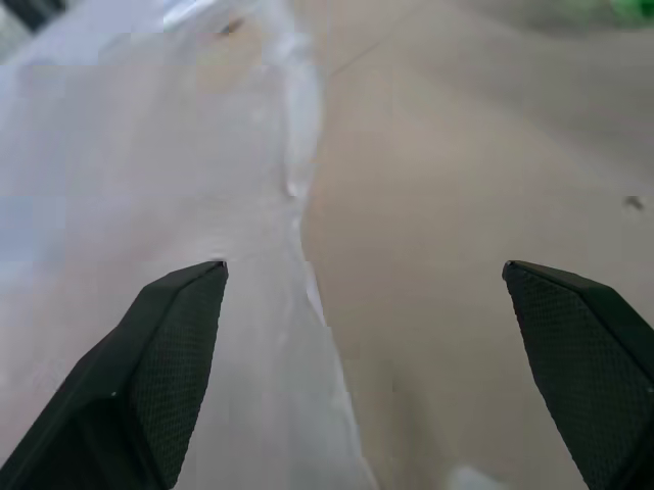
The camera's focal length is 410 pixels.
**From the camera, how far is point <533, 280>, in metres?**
0.087

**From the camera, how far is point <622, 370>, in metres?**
0.062

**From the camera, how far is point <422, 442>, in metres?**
0.120

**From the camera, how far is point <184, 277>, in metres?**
0.082

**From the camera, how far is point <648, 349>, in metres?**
0.061

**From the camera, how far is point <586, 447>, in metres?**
0.070

